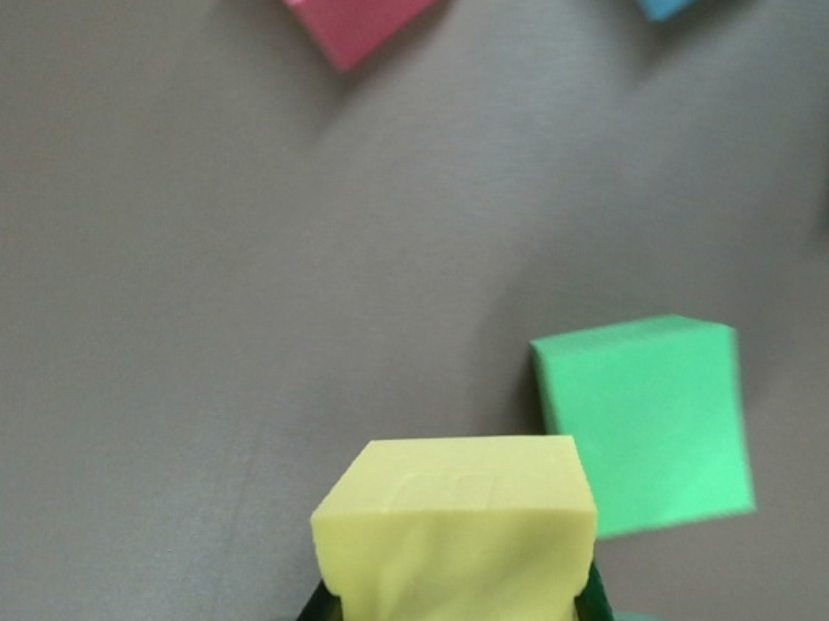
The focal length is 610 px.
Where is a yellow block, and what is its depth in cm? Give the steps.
Position in the image: (456, 542)
Edges: (327, 585), (584, 585)
Apparent size = 584 − 327 = 257 px
Actual size ≈ 5.6 cm
Depth = focal length × actual size ÷ apparent size = 610 × 5.6 ÷ 257 = 13.3 cm
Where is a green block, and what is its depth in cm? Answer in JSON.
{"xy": [643, 390], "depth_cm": 19.1}
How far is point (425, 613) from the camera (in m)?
0.132
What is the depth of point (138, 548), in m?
0.256
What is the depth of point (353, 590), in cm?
13.1
